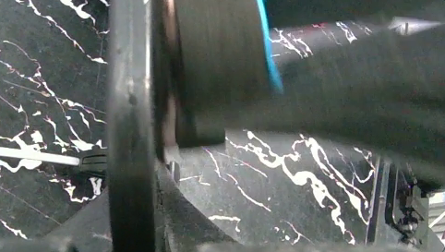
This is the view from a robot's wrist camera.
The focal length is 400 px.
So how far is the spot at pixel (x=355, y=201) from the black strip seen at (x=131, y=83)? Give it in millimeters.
Best guess: 423 mm.

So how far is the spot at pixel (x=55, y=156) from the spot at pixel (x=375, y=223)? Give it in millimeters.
Best guess: 352 mm.

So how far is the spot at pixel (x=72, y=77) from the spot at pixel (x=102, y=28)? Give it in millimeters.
Best guess: 51 mm.

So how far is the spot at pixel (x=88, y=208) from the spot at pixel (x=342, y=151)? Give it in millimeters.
Best guess: 397 mm.

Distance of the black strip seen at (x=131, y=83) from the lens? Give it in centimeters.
It's 5.6 cm away.

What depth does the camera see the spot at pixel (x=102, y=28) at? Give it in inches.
Looks like 11.3 in.

